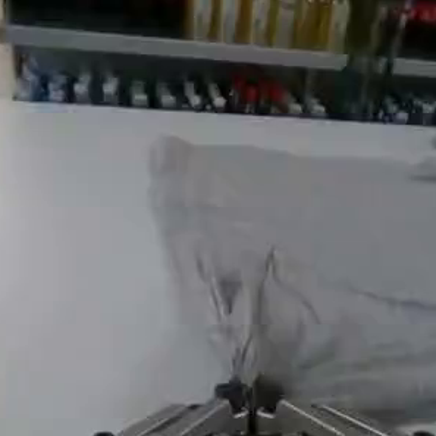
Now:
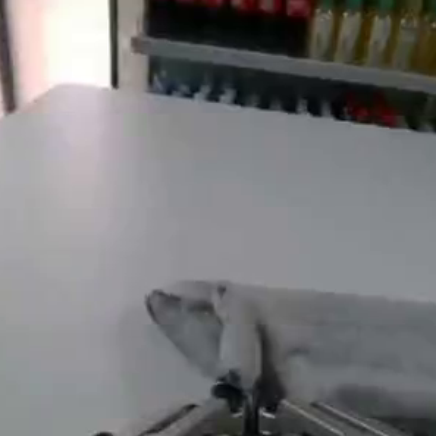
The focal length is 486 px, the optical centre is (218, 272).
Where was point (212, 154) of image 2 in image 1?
[138, 174]
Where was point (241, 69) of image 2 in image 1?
[121, 55]
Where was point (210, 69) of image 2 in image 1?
[86, 57]
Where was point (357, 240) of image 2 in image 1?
[322, 260]
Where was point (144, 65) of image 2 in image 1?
[9, 55]
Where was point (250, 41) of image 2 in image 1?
[127, 24]
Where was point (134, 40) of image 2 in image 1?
out of view
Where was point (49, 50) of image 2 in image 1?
out of view
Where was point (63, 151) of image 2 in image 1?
out of view
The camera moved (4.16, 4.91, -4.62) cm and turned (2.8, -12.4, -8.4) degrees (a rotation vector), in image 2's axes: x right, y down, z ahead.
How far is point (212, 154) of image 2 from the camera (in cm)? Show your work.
In image 1: (138, 174)
Lens distortion: small
With the camera's turn undone = (138, 174) rotated by (-2.8, 12.4, 8.4) degrees = (257, 196)
Disparity in x = 257 - 212 = 45 px
Pixels from centre = 257 - 218 = 39 px
Depth = (focal length · move right - pixels from centre · move ahead) / disparity = (486 · 4.16 - 39 · (-4.62)) / 45 = (2021.76 - (-180.18)) / 45 = 2201.94 / 45 = 48.9 cm
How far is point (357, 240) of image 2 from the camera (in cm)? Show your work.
In image 1: (322, 260)
Lens distortion: small
With the camera's turn undone = (322, 260) rotated by (-2.8, 12.4, 8.4) degrees = (438, 308)
Disparity in x = 438 - 357 = 81 px
Pixels from centre = 438 - 218 = 220 px
Depth = (focal length · move right - pixels from centre · move ahead) / disparity = (486 · 4.16 - 220 · (-4.62)) / 81 = (2021.76 - (-1016.4)) / 81 = 3038.16 / 81 = 37.5 cm
